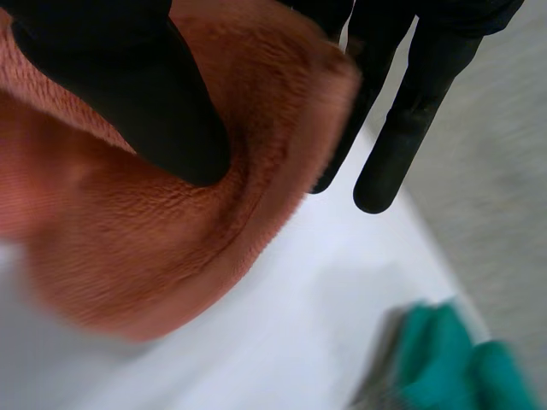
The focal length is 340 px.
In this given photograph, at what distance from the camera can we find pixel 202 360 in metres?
0.229

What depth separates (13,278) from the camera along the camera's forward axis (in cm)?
17.8

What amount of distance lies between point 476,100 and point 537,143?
0.354 ft

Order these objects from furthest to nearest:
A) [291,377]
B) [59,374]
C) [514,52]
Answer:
[514,52] > [291,377] > [59,374]

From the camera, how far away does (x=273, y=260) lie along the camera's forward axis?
1.044 feet

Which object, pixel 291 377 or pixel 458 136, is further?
pixel 458 136

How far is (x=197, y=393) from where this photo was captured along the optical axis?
216 millimetres

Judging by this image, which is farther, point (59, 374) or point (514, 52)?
point (514, 52)

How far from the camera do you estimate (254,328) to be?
10.59 inches

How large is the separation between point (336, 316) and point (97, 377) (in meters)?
0.230

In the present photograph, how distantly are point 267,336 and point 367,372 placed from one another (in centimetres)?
12.4

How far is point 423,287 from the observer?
525 millimetres

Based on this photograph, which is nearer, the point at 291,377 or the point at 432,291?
the point at 291,377

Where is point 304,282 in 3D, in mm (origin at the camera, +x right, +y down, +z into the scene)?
(34, 80, 335)

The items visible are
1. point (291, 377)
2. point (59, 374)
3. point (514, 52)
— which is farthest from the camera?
point (514, 52)

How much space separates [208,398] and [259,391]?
0.142 feet

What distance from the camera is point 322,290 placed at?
0.348 m

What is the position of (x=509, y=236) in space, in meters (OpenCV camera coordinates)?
(0.390, 0.056, 0.544)

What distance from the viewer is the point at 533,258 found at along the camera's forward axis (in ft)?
1.744

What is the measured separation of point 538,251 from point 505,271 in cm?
5.8

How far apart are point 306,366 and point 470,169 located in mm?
448

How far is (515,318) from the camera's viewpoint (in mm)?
566

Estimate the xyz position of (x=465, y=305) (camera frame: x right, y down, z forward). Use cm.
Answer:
(35.5, 18.8, 60.8)
